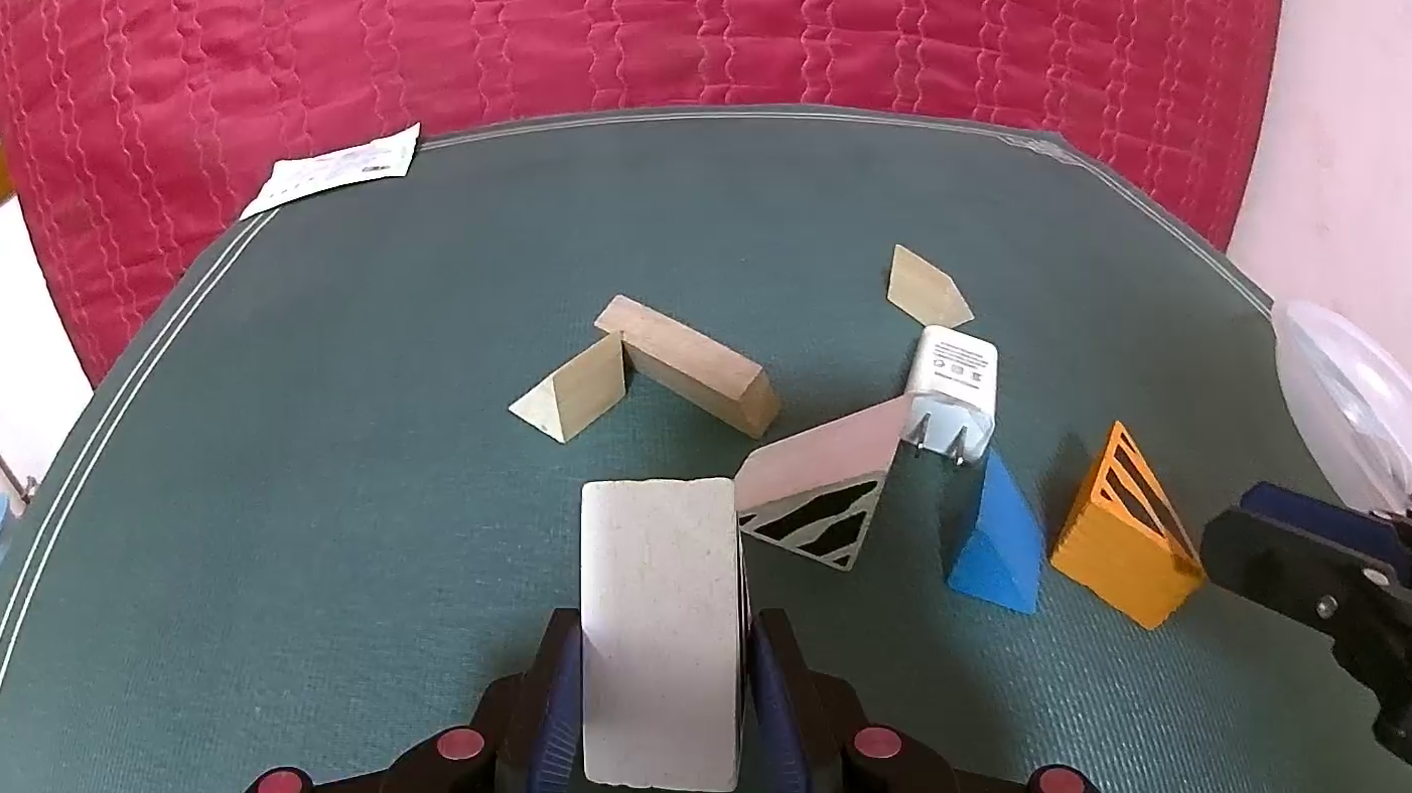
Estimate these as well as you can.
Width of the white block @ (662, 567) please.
I'd say 3 cm.
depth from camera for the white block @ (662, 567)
Roughly 11 cm.
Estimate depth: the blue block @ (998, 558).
Around 14 cm.
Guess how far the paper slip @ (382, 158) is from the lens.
It's roughly 41 cm from the lens.
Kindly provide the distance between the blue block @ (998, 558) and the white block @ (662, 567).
Somewhere around 9 cm.
